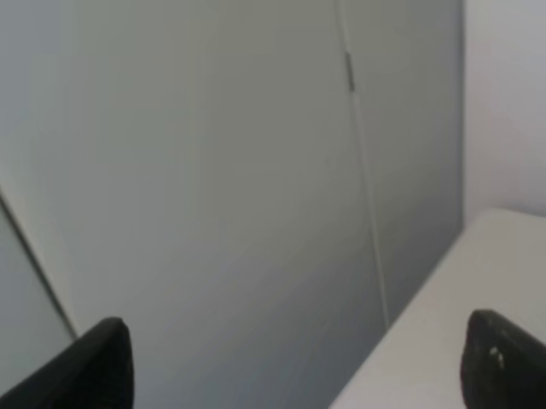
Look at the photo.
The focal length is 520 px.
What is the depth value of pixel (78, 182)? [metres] 0.381 m.
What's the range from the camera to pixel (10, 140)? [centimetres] Pixel (10, 140) sits about 33.8 cm away.
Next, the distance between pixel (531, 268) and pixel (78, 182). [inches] Looks like 21.0 in.
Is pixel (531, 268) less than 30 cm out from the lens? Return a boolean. False
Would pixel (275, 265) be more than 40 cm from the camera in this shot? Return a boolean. True
